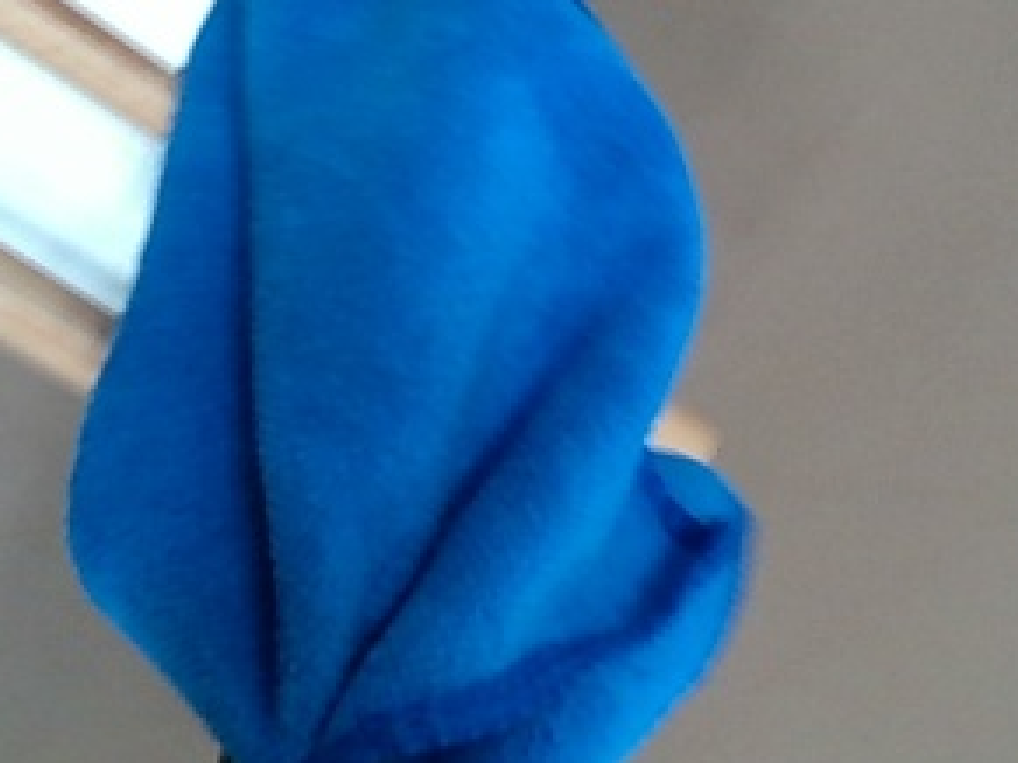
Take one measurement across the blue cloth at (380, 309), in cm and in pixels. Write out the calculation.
True size: about 6.1 cm
Edges: (148, 242), (665, 393)
Size in pixels = sqrt((665 - 148)^2 + (393 - 242)^2) = 539 px
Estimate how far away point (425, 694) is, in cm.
12.5
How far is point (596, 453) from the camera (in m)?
0.145
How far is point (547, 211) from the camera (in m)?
0.152
